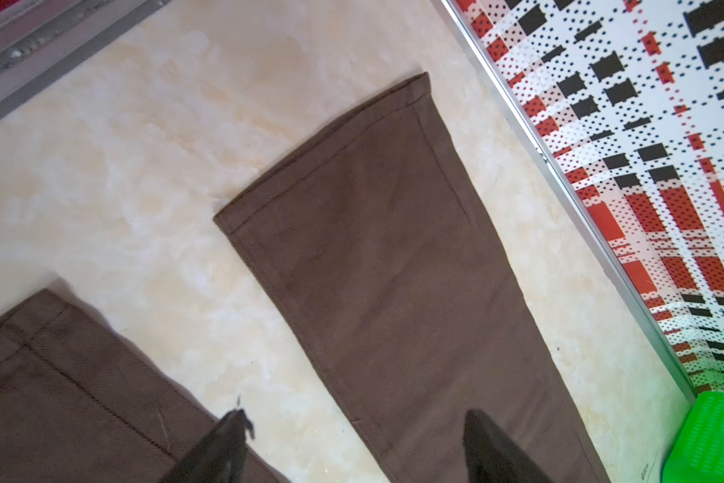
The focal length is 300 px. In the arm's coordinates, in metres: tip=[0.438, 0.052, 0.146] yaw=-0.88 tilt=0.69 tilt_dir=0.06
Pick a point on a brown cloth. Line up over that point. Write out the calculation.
Brown cloth: at (362, 234)
Spot straight below the gripper: (274, 347)
Offset right in the picture ≈ 0.071 m
Offset up in the picture ≈ 0.081 m
Picture right, in the arm's axes = (cos(yaw), sin(yaw)) = (cos(-0.88), sin(-0.88)) = (0.637, -0.771)
Picture up, in the arm's axes = (-sin(yaw), cos(yaw)) = (0.771, 0.637)
Move = offset right × picture right + offset up × picture up = 0.071 × (0.637, -0.771) + 0.081 × (0.771, 0.637) = (0.108, -0.003) m
Goal = tip + move = (0.438, 0.052) + (0.108, -0.003) = (0.546, 0.049) m
Length of the move = √(0.108² + (-0.003)²) = 0.108 m
Lined up before the move (within 0.02 m)? 0.108 ≥ 0.02, so no
